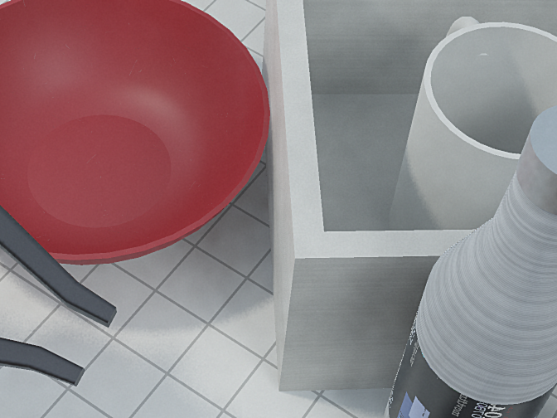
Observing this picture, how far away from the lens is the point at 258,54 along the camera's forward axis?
631mm

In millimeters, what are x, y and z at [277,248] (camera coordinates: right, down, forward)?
(-1, 19, 503)

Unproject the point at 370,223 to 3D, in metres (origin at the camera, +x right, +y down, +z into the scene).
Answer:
(0.049, 0.008, 0.560)

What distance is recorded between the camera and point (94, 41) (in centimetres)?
59.2

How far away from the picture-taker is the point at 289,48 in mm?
470

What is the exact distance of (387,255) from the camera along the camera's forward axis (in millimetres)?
409

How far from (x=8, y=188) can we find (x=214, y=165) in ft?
0.358

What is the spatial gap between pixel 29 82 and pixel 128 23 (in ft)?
0.209

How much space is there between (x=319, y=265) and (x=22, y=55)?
25.5cm

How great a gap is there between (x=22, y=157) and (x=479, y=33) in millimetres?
253

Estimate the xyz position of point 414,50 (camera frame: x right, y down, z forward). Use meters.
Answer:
(0.076, -0.089, 0.585)

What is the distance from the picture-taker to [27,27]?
0.578m

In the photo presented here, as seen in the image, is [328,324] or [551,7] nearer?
[328,324]

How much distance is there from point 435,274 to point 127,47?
0.930 feet

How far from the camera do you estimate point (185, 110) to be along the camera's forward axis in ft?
1.923

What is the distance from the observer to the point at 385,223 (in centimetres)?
56.0

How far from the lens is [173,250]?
0.547 meters

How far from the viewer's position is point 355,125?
23.57 inches

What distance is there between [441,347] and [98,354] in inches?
7.97
